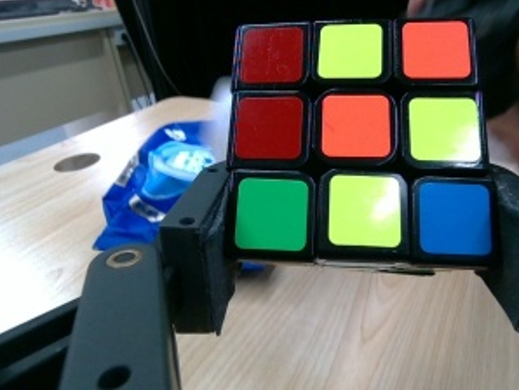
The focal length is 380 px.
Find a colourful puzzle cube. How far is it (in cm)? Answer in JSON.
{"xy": [359, 136], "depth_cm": 8.8}
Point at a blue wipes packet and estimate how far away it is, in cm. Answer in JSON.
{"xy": [157, 185], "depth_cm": 28.8}
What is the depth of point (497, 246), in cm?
8.2
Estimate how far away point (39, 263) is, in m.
0.280
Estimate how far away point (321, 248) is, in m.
0.083
